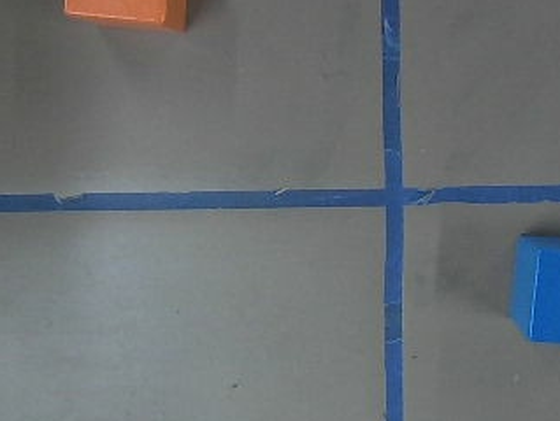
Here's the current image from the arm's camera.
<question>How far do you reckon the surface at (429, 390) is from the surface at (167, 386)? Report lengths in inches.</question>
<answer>Approximately 6.0 inches.</answer>
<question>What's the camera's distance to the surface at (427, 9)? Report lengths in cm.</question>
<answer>44.3 centimetres or so.</answer>
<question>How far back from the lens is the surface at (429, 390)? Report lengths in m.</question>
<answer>Roughly 0.469 metres from the viewpoint.</answer>
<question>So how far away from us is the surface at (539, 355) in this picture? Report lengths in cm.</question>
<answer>That's 46.1 centimetres.</answer>
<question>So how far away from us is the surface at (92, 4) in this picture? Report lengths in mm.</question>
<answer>I'd estimate 411 millimetres.</answer>
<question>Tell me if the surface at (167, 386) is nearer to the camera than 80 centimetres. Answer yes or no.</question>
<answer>yes</answer>
